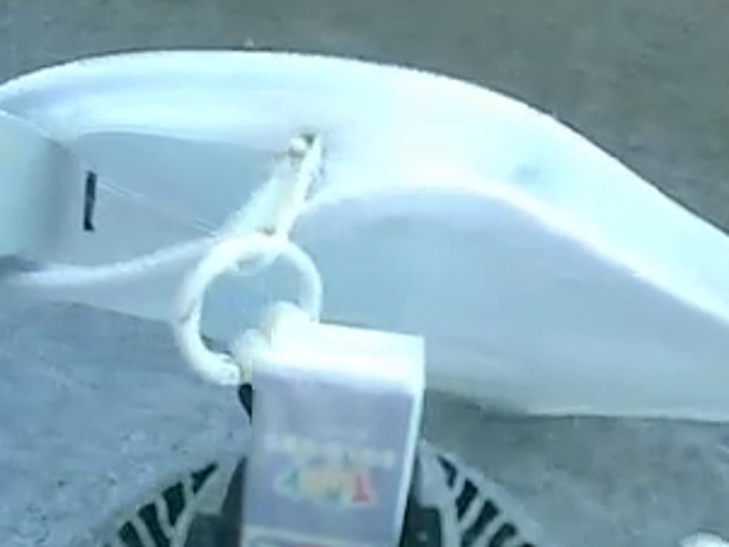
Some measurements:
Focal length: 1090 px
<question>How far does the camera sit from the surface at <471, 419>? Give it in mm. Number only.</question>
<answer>364</answer>
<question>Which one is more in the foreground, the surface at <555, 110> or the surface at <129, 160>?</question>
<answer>surface at <129, 160></answer>
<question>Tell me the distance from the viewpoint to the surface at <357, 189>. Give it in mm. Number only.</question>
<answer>189</answer>
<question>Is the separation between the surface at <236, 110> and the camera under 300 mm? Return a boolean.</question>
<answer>True</answer>
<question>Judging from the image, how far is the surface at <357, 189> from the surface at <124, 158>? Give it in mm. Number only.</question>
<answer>49</answer>
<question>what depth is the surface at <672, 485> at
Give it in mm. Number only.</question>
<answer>333</answer>
